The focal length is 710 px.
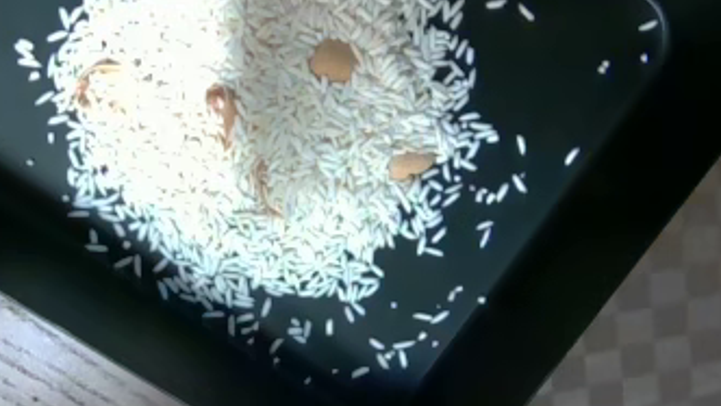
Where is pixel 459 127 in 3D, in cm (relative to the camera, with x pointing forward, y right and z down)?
(22.7, 3.0, -2.4)

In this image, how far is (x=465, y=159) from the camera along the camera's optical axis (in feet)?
0.754

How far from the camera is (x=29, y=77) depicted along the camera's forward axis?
7.92 inches

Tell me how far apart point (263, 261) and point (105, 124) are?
0.065 meters

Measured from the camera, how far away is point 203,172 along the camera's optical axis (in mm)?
214

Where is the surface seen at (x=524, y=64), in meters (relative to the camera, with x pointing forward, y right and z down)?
(0.228, 0.050, -0.043)

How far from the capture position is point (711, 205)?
24.8cm

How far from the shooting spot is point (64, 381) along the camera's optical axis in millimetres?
224

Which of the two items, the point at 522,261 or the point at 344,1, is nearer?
the point at 344,1

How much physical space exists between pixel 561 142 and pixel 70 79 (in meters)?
0.155

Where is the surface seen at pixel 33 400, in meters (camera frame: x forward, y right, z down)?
(0.223, -0.109, 0.066)

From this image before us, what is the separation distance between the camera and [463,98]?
0.226 metres

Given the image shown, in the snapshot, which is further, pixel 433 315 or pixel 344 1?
pixel 433 315

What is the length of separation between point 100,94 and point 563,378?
180 millimetres

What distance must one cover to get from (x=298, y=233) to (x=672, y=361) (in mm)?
140

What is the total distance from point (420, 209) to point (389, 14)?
0.202 ft

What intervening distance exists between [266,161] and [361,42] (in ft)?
0.151

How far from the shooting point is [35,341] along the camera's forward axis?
0.220m

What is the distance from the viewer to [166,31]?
0.670ft

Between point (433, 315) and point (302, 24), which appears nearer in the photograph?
point (302, 24)

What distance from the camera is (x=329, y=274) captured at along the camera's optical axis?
228mm
